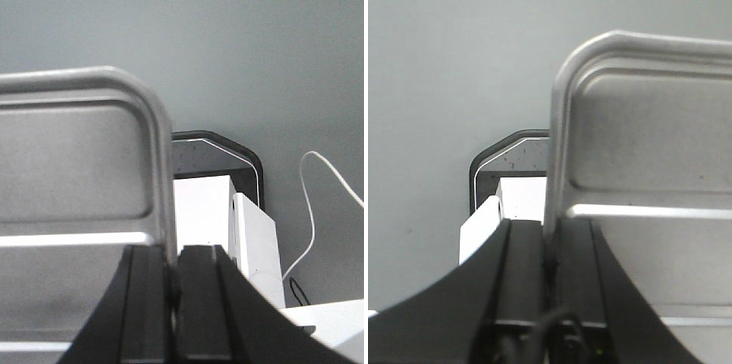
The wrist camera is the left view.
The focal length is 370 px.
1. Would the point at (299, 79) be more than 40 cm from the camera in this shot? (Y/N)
Y
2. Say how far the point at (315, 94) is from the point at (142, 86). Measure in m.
0.856
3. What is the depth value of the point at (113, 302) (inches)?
3.3
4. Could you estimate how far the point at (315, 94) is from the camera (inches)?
35.0
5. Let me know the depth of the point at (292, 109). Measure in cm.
89.1
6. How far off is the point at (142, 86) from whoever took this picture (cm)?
11.6
